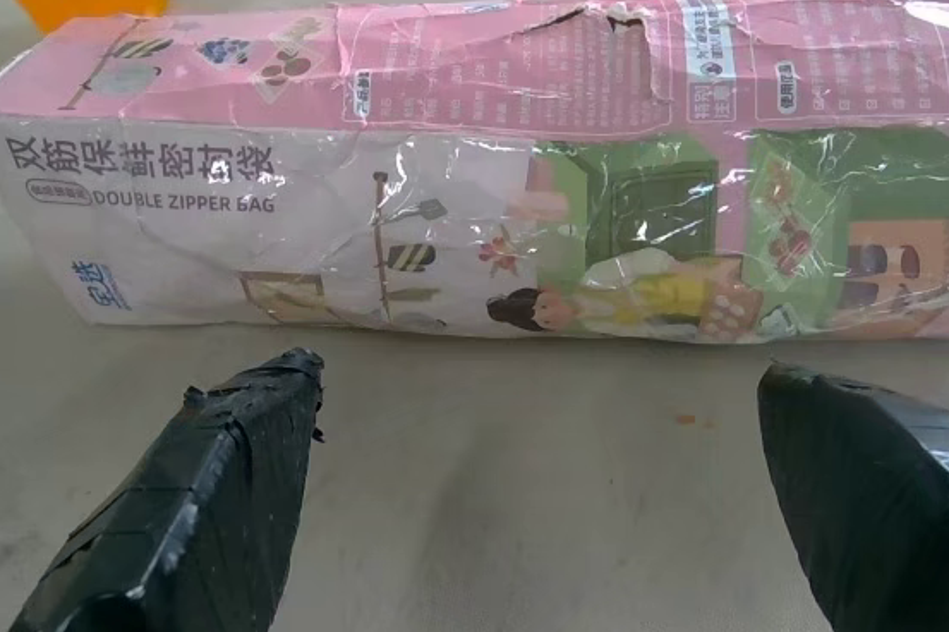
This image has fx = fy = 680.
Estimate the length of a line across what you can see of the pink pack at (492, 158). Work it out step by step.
Physical size ~ 7.6 cm
Edge pixels: (492, 1), (494, 337)
Size in the image = sqrt((494 - 492)**2 + (337 - 1)**2) = 336 px
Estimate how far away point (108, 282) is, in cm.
16.2
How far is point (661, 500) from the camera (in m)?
0.14
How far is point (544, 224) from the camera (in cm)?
13.7
